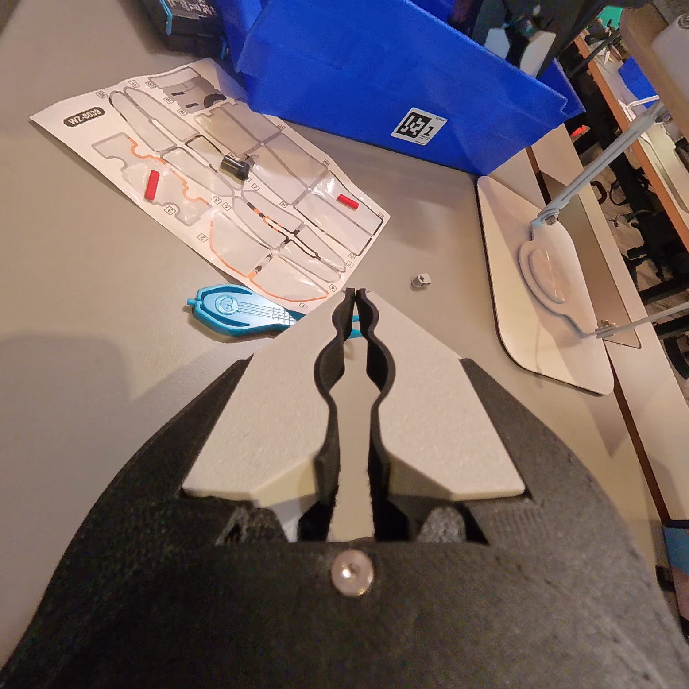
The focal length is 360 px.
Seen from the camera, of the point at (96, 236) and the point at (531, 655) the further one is the point at (96, 236).
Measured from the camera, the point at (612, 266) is 18.9 inches away.
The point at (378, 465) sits 7.5 inches from the camera.
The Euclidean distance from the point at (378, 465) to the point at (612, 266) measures 19.3 inches.
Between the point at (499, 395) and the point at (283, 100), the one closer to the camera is the point at (499, 395).
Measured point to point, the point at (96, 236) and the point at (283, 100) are 6.2 inches apart.
